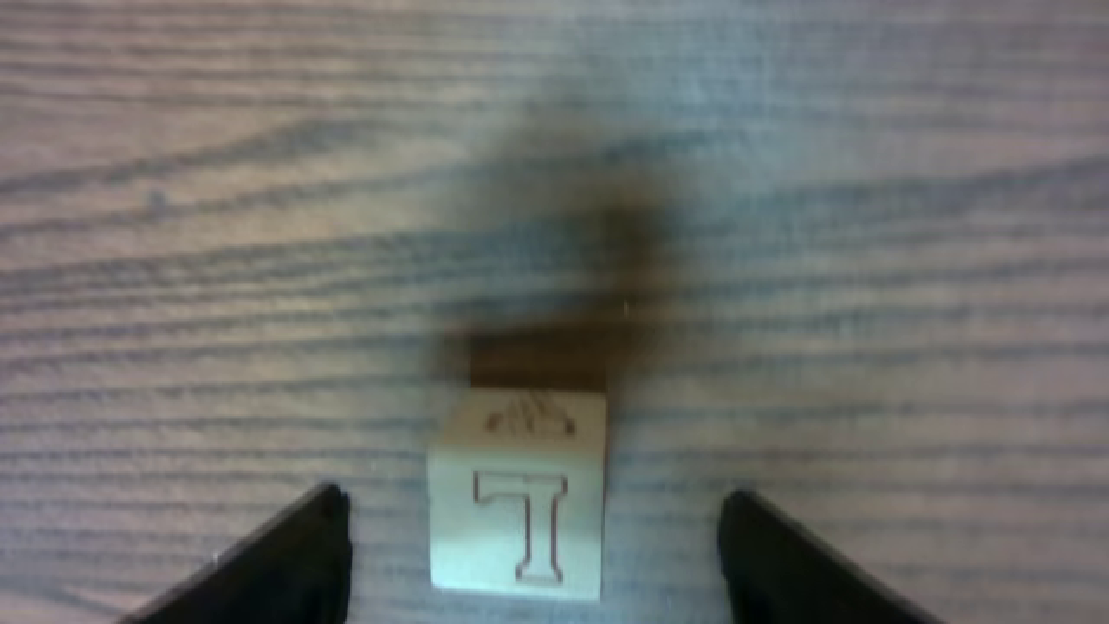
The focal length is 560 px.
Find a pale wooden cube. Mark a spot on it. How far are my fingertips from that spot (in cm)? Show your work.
Where the fingertips would meet: pixel (548, 516), depth ≈ 9.5 cm
Pale wooden cube: pixel (517, 448), depth ≈ 9.5 cm
Forward = object depth - fingertip depth = 9.5 - 9.5 = 0.0 cm
Right of the fingertips ≈ -0.5 cm
Down from the fingertips ≈ -1.2 cm
Total distance = sqrt(forward^2 + right^2 + down^2) = sqrt(0.0^2 + (-0.5)^2 + (-1.2)^2) = 1.3 cm
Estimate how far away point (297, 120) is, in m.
0.119
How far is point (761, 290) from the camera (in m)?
0.115
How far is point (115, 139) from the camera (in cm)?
12.4
